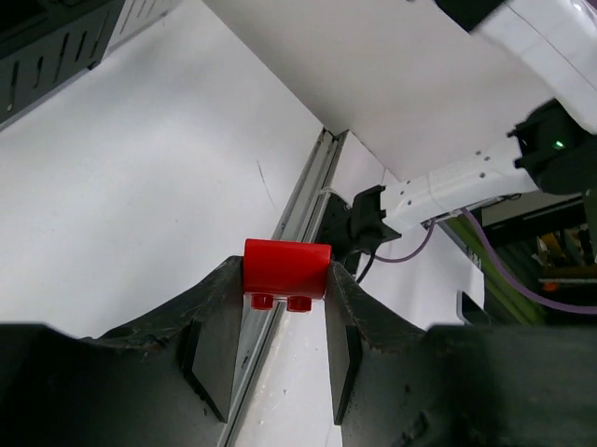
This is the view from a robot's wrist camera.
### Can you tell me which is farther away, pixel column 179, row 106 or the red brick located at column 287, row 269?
Pixel column 179, row 106

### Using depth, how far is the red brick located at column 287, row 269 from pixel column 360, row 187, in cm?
66.7cm

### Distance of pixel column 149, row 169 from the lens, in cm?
48.8cm

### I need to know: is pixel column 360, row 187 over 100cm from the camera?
No

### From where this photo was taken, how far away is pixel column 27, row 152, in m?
0.399m

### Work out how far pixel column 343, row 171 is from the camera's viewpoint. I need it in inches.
30.0in

